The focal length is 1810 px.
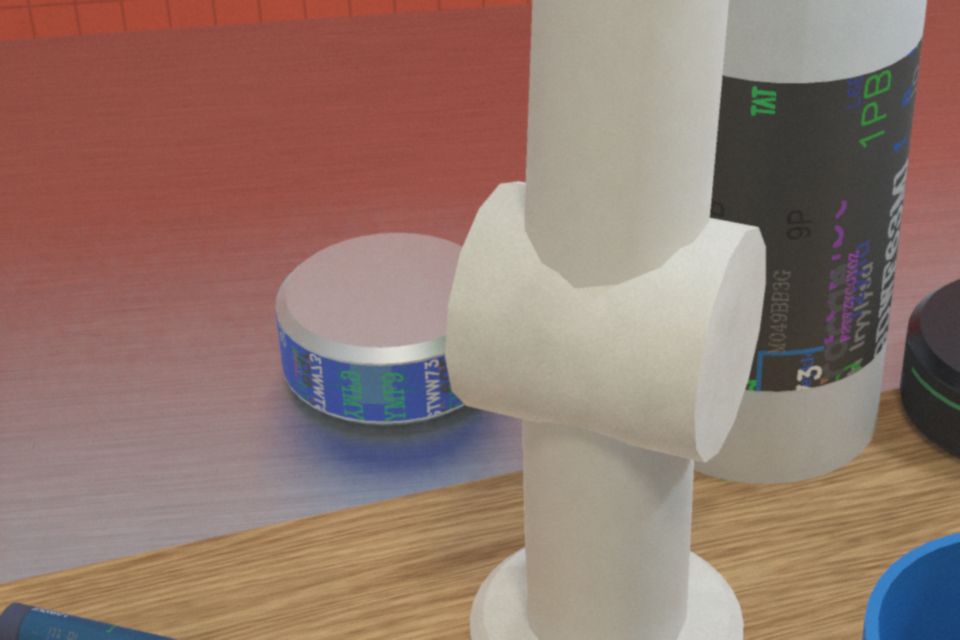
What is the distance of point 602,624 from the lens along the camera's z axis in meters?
0.501

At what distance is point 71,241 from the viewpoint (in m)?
0.775

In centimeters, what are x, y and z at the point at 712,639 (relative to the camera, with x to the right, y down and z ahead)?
(6.7, 9.1, 51.8)

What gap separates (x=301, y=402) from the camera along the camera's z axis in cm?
67.6

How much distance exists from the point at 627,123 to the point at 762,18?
127mm

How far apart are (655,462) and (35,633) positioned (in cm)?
21.2

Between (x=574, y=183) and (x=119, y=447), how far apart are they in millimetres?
284

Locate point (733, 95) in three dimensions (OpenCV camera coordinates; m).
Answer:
(0.077, -0.068, 0.547)

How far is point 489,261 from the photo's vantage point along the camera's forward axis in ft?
1.479

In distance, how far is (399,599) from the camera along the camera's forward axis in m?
0.586

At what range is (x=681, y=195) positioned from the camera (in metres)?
0.434

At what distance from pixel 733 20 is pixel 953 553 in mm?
178

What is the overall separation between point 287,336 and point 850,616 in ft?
0.737

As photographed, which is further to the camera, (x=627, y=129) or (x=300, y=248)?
(x=300, y=248)

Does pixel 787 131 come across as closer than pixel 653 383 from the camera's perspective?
No

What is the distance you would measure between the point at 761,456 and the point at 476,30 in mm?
380

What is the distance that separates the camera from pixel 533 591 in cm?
51.2

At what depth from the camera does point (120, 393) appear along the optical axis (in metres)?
0.684

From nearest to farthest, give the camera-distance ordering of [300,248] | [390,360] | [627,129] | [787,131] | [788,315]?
[627,129] < [787,131] < [788,315] < [390,360] < [300,248]

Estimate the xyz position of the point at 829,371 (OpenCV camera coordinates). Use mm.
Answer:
(117, 17, 604)

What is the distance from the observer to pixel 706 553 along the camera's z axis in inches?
23.59

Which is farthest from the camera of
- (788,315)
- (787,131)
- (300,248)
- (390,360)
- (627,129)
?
(300,248)
